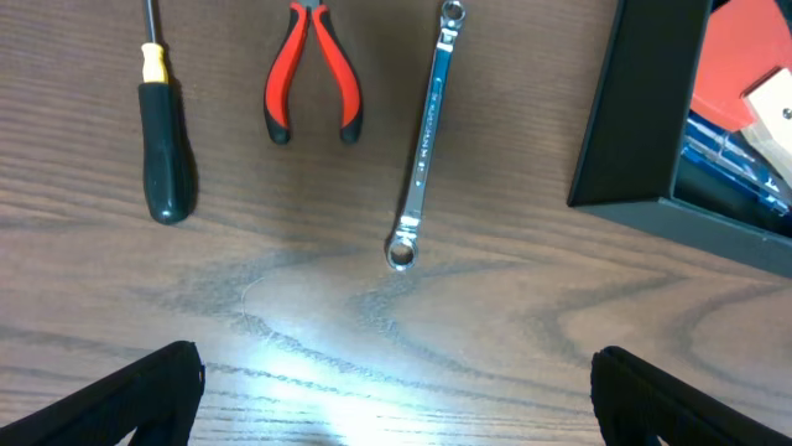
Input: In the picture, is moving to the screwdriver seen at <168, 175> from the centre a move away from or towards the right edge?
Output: away from
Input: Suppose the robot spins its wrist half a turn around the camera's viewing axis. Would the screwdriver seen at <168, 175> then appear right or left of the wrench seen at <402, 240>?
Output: right
